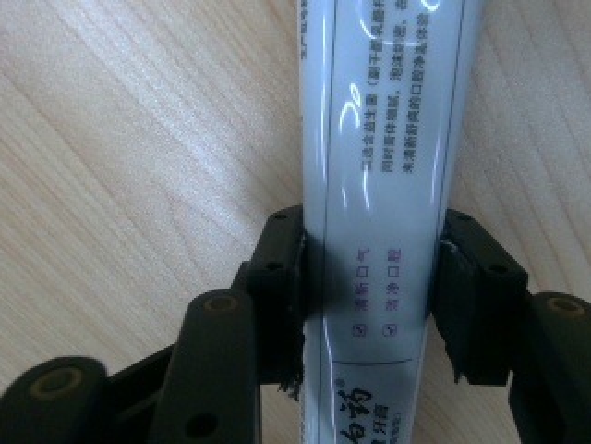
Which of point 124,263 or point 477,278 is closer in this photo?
point 477,278

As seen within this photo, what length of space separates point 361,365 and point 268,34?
0.075 metres

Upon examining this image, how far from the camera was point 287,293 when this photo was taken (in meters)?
0.070

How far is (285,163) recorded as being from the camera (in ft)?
0.331

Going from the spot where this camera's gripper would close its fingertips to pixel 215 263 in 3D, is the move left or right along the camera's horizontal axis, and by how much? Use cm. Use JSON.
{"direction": "left", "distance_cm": 4.0}

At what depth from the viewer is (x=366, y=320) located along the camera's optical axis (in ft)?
0.256

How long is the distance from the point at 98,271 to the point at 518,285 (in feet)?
0.337

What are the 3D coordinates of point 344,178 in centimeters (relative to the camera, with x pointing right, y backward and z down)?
(0.9, -7.1, -0.8)

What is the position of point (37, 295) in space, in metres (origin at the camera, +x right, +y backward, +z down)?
(-0.071, -0.116, 0.020)

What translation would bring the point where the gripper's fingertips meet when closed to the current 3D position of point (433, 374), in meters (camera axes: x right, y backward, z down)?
(0.024, -0.009, 0.040)

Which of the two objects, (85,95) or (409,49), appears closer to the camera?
(409,49)

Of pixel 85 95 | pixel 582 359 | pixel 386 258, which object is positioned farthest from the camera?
pixel 85 95

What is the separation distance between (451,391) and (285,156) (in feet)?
0.290

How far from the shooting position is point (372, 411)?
84 millimetres

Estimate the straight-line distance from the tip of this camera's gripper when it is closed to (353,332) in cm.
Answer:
3.6

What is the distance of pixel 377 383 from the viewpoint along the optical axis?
0.269ft

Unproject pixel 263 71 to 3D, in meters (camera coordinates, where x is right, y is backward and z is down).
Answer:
(-0.007, -0.094, -0.035)

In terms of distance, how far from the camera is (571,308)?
0.064 meters

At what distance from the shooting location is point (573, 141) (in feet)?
0.311

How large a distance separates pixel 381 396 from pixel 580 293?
7.0 cm

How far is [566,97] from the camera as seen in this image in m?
0.092

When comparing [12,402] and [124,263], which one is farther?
[124,263]

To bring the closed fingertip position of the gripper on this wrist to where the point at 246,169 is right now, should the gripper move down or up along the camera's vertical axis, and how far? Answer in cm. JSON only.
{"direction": "up", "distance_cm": 2.0}

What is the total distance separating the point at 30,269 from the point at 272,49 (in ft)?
0.285

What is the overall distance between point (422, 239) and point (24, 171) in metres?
0.097

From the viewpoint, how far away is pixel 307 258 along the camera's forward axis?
3.13 inches

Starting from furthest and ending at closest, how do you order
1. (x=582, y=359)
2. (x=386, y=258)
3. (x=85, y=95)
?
(x=85, y=95)
(x=386, y=258)
(x=582, y=359)
